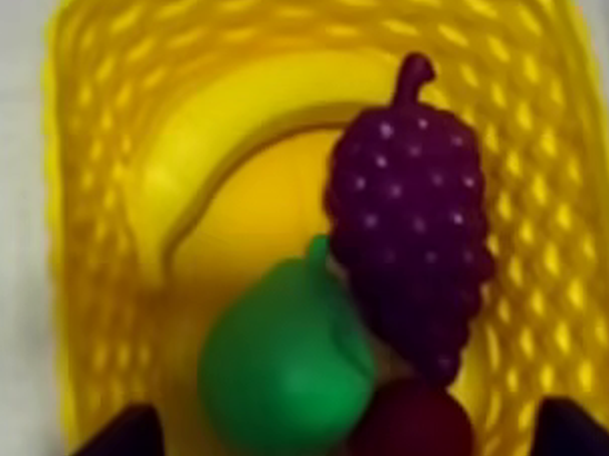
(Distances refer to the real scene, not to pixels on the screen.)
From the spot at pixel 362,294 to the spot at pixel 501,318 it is 59 mm.
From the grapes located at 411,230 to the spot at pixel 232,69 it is 91 mm.
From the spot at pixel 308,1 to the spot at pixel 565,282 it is 140 mm.
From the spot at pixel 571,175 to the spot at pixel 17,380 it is 229 mm.
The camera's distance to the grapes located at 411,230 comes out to 282 mm.
